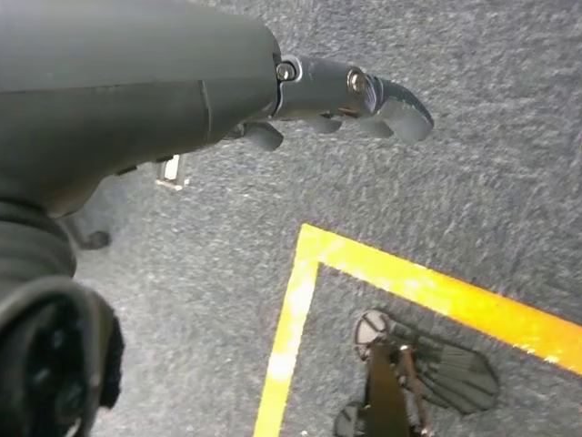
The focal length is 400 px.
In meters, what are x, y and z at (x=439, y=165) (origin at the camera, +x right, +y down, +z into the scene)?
(0.215, -0.077, 0.554)

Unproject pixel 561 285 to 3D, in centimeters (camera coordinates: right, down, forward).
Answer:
(33.8, 8.4, 46.1)

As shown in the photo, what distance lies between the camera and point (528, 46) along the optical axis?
0.487 meters

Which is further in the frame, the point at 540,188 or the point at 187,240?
the point at 187,240

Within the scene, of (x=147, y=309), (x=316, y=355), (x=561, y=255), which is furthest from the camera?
(x=147, y=309)

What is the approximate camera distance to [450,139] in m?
0.545

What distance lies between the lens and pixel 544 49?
47.6cm

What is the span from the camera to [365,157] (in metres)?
0.626

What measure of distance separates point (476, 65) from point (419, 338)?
1.295 ft

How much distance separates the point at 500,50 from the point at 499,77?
0.037 meters

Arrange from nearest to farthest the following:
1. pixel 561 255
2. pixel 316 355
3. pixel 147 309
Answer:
1. pixel 561 255
2. pixel 316 355
3. pixel 147 309

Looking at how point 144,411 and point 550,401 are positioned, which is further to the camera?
point 144,411

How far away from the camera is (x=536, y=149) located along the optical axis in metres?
0.481

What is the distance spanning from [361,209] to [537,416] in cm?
37.0

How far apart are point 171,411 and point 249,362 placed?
0.283 m

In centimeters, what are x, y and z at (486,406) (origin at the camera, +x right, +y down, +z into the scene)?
(26.2, 25.2, 50.2)

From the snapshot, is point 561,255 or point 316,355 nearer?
point 561,255

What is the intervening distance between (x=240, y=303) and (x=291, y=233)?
0.186 meters

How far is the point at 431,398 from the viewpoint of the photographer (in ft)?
1.778

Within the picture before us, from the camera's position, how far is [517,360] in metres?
0.489

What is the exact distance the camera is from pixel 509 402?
494 mm

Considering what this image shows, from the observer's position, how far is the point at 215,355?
0.823 metres

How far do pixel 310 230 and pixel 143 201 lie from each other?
0.485m
